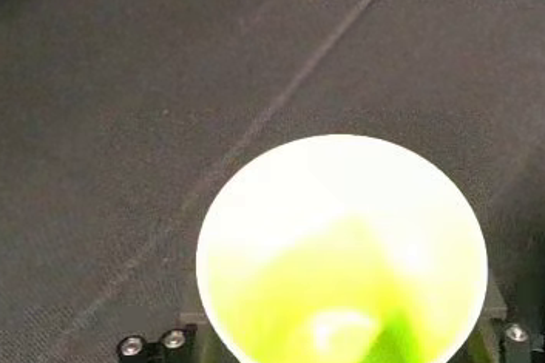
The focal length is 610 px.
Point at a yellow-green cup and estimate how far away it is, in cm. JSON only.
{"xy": [341, 257], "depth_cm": 17.7}
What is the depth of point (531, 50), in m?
0.281
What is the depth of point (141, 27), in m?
0.303
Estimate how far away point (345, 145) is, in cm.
16.1
